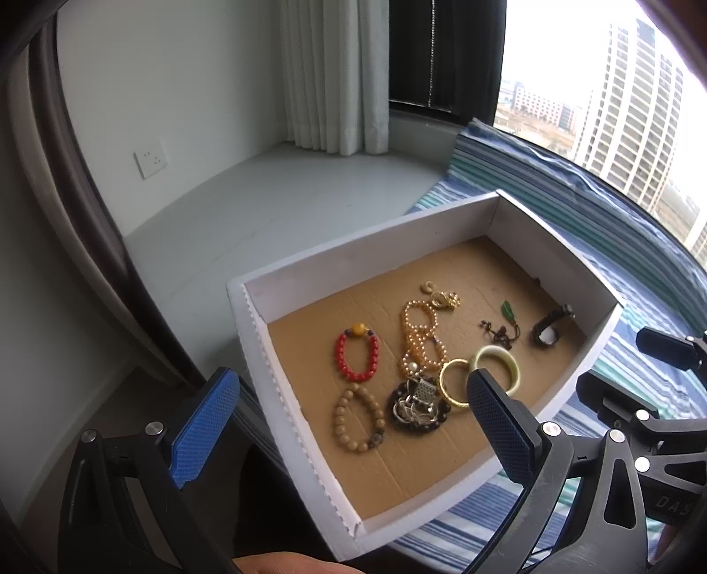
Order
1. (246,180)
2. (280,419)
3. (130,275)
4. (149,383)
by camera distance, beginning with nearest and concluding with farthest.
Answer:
1. (280,419)
2. (130,275)
3. (246,180)
4. (149,383)

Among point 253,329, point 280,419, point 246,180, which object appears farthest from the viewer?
point 246,180

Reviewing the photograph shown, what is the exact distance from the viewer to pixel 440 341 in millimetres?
345

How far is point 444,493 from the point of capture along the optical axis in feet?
0.518

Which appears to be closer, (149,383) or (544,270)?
(544,270)

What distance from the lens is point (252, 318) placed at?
26.7 centimetres

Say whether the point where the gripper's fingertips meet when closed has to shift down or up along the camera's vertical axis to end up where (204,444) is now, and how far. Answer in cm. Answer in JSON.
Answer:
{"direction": "down", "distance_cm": 1.9}

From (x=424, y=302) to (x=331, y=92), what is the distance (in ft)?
2.115

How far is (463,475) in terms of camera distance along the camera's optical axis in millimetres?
179

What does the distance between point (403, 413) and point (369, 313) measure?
0.500ft

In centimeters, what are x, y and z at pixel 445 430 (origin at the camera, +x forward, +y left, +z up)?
(27.4, -11.0, -15.9)

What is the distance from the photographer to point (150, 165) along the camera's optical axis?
0.559m

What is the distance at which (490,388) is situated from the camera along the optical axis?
86mm

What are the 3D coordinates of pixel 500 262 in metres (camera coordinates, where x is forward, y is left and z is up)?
(0.444, -0.276, 0.056)

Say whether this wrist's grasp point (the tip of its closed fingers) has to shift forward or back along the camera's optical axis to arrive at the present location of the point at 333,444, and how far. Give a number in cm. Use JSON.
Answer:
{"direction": "forward", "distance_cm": 14.0}

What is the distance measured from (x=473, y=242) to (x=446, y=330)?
21.5 centimetres

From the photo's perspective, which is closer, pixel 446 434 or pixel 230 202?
pixel 446 434

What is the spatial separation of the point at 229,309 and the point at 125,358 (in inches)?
41.25

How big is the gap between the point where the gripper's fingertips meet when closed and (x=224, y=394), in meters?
0.061

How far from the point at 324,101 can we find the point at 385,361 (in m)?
0.727

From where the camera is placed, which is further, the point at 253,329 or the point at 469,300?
the point at 469,300

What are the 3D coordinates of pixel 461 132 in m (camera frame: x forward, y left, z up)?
(0.605, -0.301, 0.438)

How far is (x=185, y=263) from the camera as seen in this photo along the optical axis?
48.8 cm

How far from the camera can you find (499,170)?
57.6 cm

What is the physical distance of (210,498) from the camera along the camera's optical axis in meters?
0.721

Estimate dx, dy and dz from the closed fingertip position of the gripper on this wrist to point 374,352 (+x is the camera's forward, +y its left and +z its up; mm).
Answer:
(208, -31, -41)

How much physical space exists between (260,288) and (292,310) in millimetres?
76
